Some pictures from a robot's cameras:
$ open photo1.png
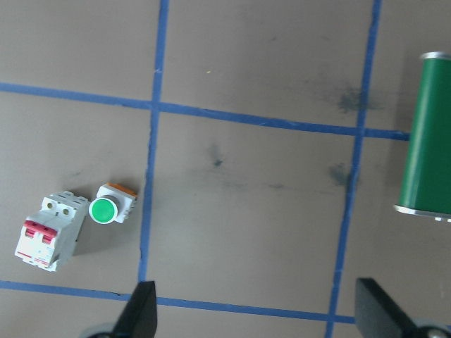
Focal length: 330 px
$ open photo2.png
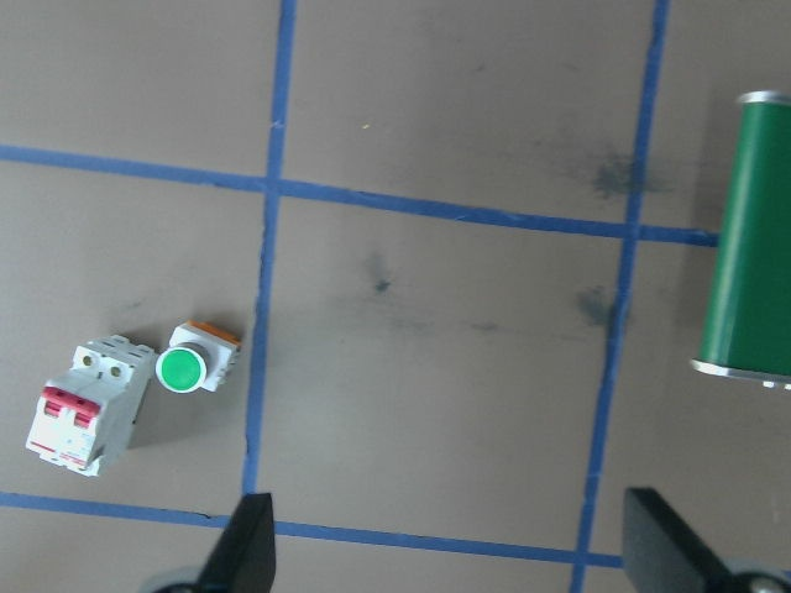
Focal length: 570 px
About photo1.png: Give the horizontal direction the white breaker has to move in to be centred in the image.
right
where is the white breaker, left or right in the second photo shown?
left
